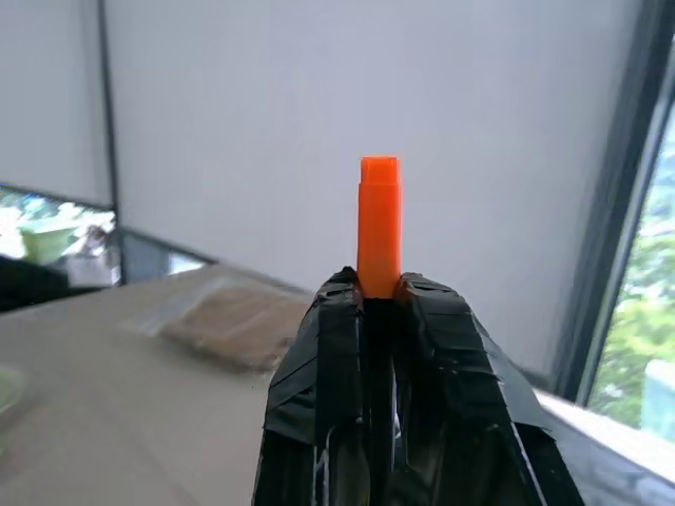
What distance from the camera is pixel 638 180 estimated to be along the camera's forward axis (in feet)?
1.752

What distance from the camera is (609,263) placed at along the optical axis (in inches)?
22.61

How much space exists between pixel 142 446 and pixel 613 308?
2.005 ft

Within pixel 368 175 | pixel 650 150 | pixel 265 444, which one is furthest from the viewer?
pixel 650 150

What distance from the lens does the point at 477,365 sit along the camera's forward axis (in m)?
0.062

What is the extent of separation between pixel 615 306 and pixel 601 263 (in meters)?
0.068

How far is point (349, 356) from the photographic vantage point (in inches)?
2.53

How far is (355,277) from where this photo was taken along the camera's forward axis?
0.305 feet

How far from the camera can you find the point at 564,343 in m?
0.615

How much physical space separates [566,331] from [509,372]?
0.644 meters

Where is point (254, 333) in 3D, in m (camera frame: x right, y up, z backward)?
(-0.096, -0.102, -0.524)

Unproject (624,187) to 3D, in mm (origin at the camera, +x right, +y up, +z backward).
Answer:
(378, 83, -543)

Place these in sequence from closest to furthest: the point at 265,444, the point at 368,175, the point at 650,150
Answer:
the point at 265,444 → the point at 368,175 → the point at 650,150

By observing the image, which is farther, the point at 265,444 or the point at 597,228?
the point at 597,228

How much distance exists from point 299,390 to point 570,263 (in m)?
0.644

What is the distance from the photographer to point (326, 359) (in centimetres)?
6.4

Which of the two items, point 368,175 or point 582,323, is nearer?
point 368,175

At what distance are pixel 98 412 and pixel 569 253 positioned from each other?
62.1cm

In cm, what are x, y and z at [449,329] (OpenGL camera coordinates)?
(1.9, -1.3, -6.9)

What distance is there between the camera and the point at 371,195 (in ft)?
0.294

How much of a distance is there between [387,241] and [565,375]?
0.636m

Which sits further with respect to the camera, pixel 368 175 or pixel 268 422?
pixel 368 175

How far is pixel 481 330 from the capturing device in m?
0.070
